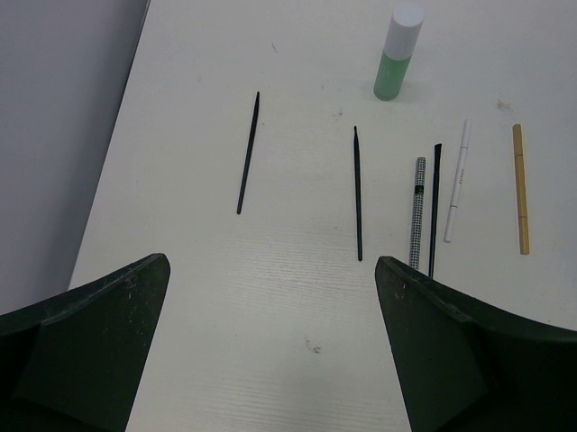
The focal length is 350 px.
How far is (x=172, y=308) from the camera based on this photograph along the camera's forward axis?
0.38 meters

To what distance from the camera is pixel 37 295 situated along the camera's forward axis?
39.3 cm

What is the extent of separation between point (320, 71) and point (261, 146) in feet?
0.41

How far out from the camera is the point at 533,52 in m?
0.43

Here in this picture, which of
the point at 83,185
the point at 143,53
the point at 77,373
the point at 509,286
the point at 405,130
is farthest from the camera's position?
the point at 143,53

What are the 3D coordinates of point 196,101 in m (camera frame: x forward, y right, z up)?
(0.450, -0.113, 0.155)

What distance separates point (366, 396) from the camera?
34.1cm

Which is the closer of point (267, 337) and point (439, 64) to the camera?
point (267, 337)

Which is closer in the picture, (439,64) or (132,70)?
(439,64)

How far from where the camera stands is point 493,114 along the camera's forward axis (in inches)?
16.12

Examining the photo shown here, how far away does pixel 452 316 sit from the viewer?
0.272 ft

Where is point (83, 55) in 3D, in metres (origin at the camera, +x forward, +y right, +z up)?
(0.428, -0.248, 0.205)

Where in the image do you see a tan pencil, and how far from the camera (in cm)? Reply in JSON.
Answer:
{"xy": [520, 189], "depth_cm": 37.9}

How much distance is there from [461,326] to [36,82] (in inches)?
17.71

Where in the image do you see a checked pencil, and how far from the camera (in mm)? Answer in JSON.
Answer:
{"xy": [419, 211], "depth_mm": 380}

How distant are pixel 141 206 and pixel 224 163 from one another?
11.0cm

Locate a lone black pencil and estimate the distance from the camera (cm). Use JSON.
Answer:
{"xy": [248, 153], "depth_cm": 42.2}

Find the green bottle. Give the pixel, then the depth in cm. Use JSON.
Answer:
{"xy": [397, 54], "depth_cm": 35.4}

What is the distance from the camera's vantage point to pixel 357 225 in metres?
0.39

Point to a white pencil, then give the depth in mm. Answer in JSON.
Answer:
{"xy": [459, 180], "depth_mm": 389}

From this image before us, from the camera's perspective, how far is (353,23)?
18.20 inches

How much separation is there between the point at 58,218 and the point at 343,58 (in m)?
0.40
